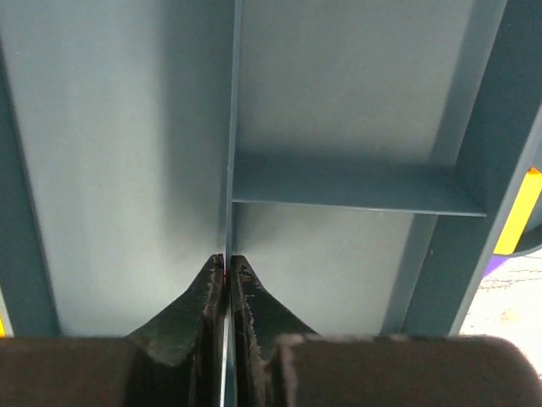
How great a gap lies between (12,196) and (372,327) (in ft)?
0.467

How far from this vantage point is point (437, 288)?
147 millimetres

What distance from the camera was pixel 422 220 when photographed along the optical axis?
147 mm

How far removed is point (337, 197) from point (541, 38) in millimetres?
61

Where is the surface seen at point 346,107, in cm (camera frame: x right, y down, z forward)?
(2.2, -2.8, 12.7)

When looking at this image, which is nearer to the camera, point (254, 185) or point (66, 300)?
point (254, 185)

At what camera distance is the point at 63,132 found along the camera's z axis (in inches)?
5.11

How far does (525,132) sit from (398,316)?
85 millimetres

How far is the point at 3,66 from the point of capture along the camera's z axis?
0.120 metres

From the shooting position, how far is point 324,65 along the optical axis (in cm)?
12.2

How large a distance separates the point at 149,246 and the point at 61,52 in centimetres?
7.1

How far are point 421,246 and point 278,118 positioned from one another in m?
0.068

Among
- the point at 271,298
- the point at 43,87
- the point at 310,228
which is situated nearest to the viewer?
the point at 271,298

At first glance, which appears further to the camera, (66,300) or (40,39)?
(66,300)

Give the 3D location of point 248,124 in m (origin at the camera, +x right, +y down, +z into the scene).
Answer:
(-0.007, -0.024, 0.129)

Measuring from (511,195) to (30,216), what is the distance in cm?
15.2

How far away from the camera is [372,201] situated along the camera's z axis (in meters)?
0.122

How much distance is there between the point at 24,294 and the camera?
0.476ft

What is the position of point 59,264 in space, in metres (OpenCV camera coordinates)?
(-0.082, 0.024, 0.154)

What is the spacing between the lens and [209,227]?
149 mm

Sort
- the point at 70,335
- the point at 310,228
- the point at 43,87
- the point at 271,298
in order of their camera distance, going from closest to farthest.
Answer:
the point at 271,298, the point at 43,87, the point at 310,228, the point at 70,335

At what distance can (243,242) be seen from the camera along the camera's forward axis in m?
0.151

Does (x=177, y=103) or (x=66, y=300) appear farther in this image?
(x=66, y=300)
